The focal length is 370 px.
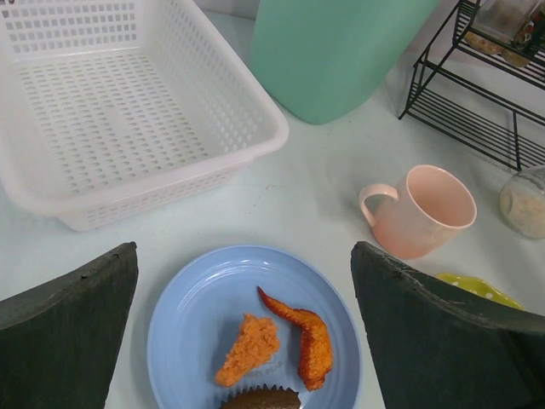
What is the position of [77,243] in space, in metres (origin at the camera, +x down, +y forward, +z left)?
(0.039, 0.353, 0.196)

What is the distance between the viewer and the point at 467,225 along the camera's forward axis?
15.93 inches

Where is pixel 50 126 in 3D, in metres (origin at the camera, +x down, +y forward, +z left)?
(-0.093, 0.418, 0.265)

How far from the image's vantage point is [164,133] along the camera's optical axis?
1.518ft

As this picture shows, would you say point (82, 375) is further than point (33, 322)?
Yes

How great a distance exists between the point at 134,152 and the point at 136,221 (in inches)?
3.76

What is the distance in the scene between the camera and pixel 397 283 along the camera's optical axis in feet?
0.352

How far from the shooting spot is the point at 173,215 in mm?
405

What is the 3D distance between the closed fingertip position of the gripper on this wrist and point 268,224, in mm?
287

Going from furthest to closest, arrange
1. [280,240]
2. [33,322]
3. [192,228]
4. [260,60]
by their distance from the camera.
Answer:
[260,60], [280,240], [192,228], [33,322]

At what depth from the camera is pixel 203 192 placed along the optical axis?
43.3 cm

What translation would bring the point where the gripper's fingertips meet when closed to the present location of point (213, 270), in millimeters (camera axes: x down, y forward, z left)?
(47, 218, 48)

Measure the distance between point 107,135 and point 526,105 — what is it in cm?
83.0

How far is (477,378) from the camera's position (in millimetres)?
71

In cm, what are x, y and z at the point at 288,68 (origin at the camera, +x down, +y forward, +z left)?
(-18.9, 51.1, -2.1)

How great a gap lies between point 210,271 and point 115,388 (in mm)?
131

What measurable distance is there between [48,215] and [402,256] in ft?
1.255

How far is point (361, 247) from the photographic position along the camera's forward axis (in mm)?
143

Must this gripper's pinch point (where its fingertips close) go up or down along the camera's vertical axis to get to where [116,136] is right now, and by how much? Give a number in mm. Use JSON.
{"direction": "up", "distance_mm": 103}

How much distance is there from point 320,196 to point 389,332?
37.6 cm

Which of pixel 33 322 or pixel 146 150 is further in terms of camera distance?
pixel 146 150

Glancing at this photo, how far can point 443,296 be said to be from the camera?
0.092m

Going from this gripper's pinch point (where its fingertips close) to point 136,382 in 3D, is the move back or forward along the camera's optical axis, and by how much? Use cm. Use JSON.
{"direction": "forward", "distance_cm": 15.3}

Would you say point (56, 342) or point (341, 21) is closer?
point (56, 342)

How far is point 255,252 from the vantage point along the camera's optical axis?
38.6cm

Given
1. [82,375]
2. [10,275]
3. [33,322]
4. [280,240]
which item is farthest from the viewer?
[280,240]

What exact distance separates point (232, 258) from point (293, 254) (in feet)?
0.212
